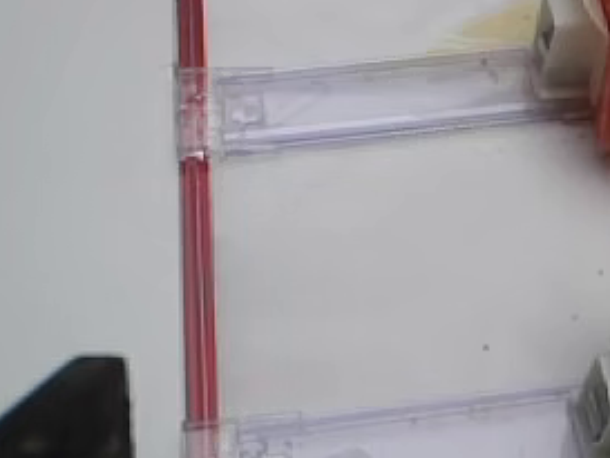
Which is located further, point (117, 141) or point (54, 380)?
point (117, 141)

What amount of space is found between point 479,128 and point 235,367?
126mm

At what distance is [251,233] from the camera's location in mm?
383

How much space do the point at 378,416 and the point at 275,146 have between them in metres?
0.11

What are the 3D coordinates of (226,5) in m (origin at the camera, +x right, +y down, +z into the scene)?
(-0.031, -0.089, 0.437)

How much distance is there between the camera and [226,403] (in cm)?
35.2

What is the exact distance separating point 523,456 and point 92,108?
203 mm

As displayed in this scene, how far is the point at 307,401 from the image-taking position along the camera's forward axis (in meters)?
0.35

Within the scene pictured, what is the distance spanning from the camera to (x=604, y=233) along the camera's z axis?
1.224 ft

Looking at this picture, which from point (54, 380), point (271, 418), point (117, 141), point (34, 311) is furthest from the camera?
point (117, 141)

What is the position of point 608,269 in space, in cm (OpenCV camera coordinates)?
(10.3, 1.4, 36.6)

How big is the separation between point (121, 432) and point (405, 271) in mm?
259

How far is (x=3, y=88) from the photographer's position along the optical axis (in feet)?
1.39

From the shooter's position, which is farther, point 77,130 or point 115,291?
point 77,130

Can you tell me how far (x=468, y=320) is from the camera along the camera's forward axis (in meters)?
0.36

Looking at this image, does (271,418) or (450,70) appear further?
(450,70)

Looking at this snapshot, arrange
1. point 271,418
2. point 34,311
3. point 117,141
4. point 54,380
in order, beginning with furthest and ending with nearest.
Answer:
point 117,141, point 34,311, point 271,418, point 54,380

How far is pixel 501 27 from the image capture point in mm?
422

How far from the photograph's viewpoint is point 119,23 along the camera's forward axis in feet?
1.43

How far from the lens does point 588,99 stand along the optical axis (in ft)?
1.28

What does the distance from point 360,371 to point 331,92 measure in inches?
4.47

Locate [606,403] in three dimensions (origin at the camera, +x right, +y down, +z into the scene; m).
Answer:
(0.085, 0.049, 0.305)

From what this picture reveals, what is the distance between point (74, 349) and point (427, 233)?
0.12 meters
